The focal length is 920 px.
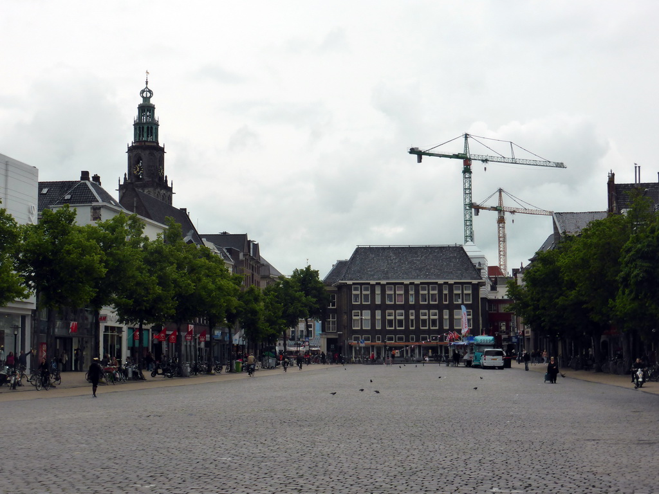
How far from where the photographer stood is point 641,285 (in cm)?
3641

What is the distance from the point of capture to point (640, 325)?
2002 inches

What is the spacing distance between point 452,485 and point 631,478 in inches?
100

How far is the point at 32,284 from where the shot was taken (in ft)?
151

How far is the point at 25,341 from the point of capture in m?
60.0

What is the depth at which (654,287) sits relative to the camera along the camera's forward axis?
36438 mm

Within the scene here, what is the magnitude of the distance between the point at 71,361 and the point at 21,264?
27.3 meters

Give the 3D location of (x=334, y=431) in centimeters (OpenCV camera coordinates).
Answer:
(12, 392, 1952)

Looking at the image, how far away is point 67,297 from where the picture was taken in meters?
45.2

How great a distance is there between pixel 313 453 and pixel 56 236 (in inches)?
1277

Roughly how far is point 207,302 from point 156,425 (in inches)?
1800

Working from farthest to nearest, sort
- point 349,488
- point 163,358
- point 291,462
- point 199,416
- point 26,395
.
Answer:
point 163,358 > point 26,395 > point 199,416 > point 291,462 > point 349,488

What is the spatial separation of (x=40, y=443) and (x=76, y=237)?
95.6 ft

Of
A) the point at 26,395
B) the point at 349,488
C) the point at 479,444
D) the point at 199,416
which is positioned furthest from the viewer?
the point at 26,395

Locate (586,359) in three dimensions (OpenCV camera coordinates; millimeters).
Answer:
(20367, 8896, 73000)

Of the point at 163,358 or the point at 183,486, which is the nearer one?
the point at 183,486

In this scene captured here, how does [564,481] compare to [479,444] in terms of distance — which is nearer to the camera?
[564,481]

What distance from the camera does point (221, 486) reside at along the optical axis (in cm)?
1167

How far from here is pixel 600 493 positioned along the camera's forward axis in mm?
11086

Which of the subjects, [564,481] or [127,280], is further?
[127,280]

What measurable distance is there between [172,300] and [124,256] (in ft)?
35.6

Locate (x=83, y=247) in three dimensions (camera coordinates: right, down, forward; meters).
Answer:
(-12.25, 0.05, 45.84)

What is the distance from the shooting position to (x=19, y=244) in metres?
42.9
